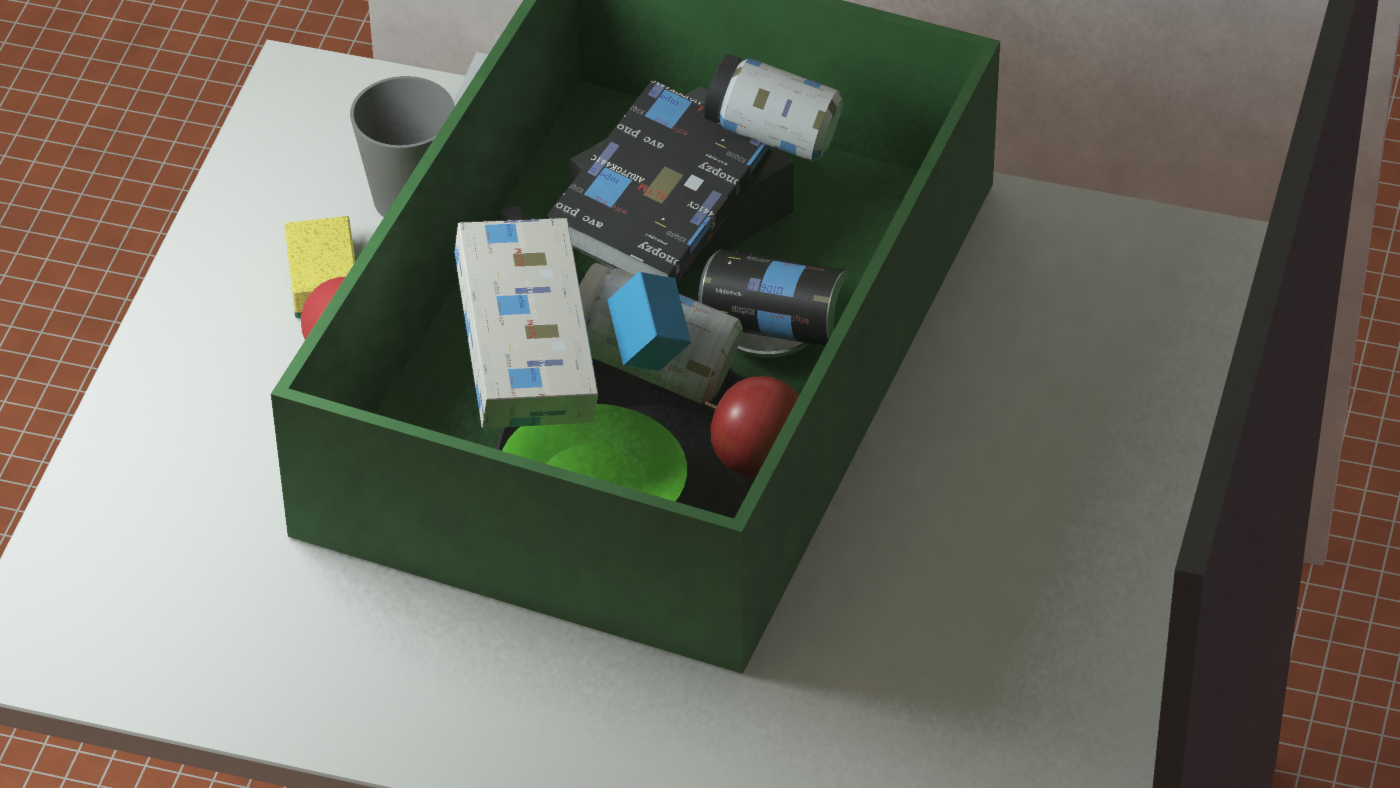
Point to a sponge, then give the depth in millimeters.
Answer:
(317, 254), 3775 millimeters

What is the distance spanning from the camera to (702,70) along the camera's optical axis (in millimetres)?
3898

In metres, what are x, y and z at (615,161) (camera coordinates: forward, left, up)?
(3.740, 0.072, 0.198)

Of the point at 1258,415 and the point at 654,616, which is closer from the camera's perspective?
the point at 1258,415

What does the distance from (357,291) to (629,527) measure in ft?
1.07

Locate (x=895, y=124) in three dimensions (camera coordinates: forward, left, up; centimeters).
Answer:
(385.2, -17.1, 23.6)

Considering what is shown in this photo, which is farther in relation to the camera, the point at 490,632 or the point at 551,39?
the point at 551,39

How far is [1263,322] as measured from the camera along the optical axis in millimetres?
3134

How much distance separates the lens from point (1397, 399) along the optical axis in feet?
15.48

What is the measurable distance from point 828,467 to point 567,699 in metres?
0.29

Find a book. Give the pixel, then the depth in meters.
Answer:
(659, 186), 3.726 meters

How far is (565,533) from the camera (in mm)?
3454

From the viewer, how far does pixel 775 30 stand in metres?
3.83

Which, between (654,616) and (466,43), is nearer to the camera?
(654,616)

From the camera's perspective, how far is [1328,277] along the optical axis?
145.56 inches

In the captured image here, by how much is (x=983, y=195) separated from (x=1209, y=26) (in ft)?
1.18

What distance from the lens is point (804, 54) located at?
3.83 meters

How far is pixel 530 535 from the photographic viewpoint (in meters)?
3.47

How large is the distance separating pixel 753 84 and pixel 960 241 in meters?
0.24
